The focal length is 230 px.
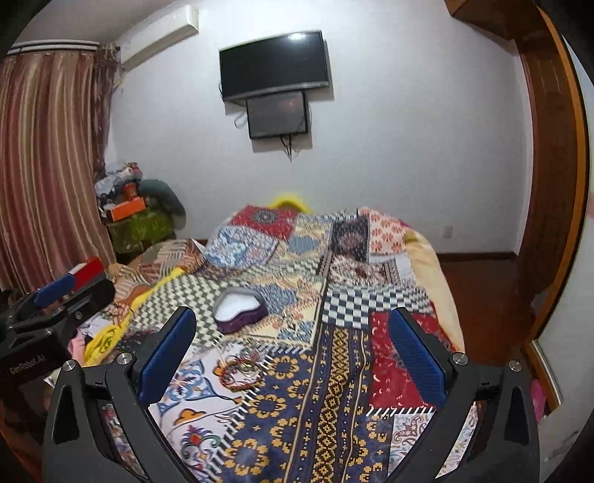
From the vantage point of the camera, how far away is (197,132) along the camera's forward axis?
149.9 cm

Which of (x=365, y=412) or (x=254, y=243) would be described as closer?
(x=365, y=412)

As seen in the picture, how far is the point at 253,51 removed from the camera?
43.80 inches

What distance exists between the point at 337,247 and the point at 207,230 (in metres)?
1.38

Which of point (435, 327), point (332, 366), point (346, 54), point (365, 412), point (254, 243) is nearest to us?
point (365, 412)

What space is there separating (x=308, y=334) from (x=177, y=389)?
213mm

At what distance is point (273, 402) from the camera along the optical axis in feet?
0.70

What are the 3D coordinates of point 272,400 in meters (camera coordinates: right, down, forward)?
(-0.020, 0.175, 0.217)

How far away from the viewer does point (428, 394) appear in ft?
0.21

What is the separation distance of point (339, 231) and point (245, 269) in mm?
388

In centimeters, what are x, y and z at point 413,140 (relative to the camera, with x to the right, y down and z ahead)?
(82.0, -69.9, 125.0)

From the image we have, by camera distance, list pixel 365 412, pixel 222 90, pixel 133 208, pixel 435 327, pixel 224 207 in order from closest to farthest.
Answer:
pixel 365 412
pixel 435 327
pixel 222 90
pixel 133 208
pixel 224 207

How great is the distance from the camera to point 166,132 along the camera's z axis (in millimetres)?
1530

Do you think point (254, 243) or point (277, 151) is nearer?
point (254, 243)

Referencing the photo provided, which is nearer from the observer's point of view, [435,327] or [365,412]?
[365,412]

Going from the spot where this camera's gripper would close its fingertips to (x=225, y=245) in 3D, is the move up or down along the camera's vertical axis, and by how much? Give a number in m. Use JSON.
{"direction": "up", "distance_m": 0.039}

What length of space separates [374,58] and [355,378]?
5.521 ft

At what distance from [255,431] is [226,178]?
5.466ft

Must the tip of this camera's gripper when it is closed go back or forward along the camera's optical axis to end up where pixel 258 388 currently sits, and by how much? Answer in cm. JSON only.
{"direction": "forward", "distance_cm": 11.0}

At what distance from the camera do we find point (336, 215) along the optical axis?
90.1 cm

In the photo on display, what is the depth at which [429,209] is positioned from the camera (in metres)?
1.43

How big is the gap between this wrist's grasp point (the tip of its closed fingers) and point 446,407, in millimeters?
98

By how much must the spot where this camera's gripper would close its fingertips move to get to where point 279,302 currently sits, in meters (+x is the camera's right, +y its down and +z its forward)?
(-0.021, 0.075, 0.316)

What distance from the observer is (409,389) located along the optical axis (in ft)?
0.75

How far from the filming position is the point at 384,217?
811 millimetres

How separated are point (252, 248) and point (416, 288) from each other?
51.1cm

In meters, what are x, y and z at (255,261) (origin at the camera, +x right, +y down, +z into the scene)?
(-0.104, 0.048, 0.696)
